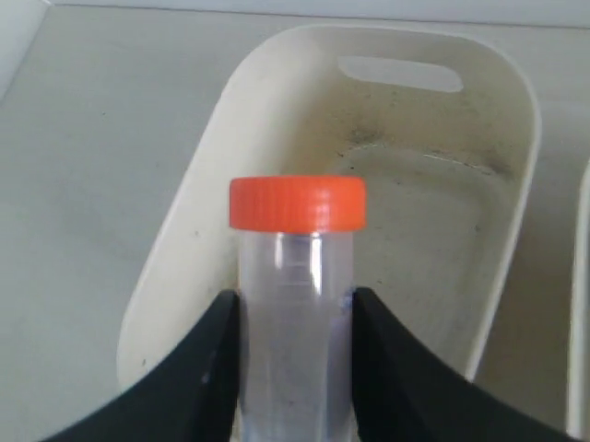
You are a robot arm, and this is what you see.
The orange cap at [297, 203] is it farther from camera than the surface at [161, 94]? (yes/no) no
Can you tell me which is farther away, the surface at [31, 251] or the surface at [330, 157]? surface at [31, 251]
Camera distance of the surface at [567, 98] (cm)? 31.9
What's the depth to the surface at [544, 32] (cm)? 34.2
What's the range from the camera to the surface at [539, 374] (cm)? 27.6
distance from camera to the surface at [273, 149] (cm)? 30.9
I'd like to know the distance between the orange cap at [297, 203] and the surface at [330, 157]. (in cm) 28.5
